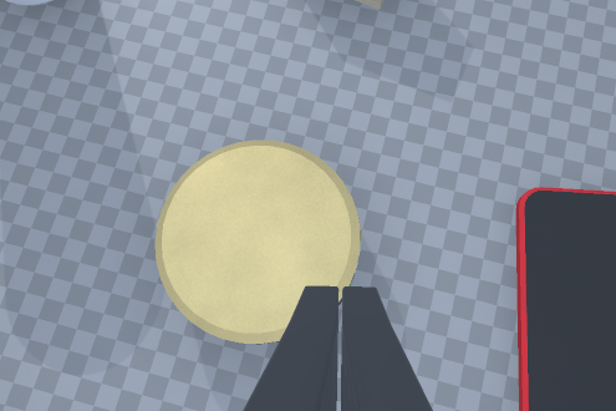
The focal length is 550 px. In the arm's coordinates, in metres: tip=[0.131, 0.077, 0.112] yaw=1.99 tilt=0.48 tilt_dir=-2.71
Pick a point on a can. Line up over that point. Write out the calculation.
Can: pixel (255, 238)
Where the gripper would land: (340, 330)
Error right in the image ≈ -0.035 m
Error up in the image ≈ 0.035 m
Image right, in the arm's axes = (cos(yaw), sin(yaw)) = (cos(1.99), sin(1.99)) = (-0.407, 0.913)
Image up, in the arm's axes = (-sin(yaw), cos(yaw)) = (-0.913, -0.407)
Move = error right · image right + error up · image up = -0.035 · (-0.407, 0.913) + 0.035 · (-0.913, -0.407) = (-0.018, -0.046) m
Goal = tip + move = (0.131, 0.077) + (-0.018, -0.046) = (0.113, 0.031) m
Length of the move = √((-0.018)² + (-0.046)²) = 0.049 m
Lined up already (within 0.02 m)? 0.049 ≥ 0.02, so no
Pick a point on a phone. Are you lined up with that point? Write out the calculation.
Phone: pixel (610, 364)
Where the gripper would land: (340, 330)
Error right in the image ≈ 0.115 m
Error up in the image ≈ -0.011 m
Image right, in the arm's axes = (cos(yaw), sin(yaw)) = (cos(1.99), sin(1.99)) = (-0.407, 0.913)
Image up, in the arm's axes = (-sin(yaw), cos(yaw)) = (-0.913, -0.407)
Move = error right · image right + error up · image up = 0.115 · (-0.407, 0.913) + (-0.011) · (-0.913, -0.407) = (-0.037, 0.109) m
Goal = tip + move = (0.131, 0.077) + (-0.037, 0.109) = (0.094, 0.186) m
Length of the move = √((-0.037)² + 0.109²) = 0.115 m
Lined up (within 0.02 m)? 0.115 ≥ 0.02, so no
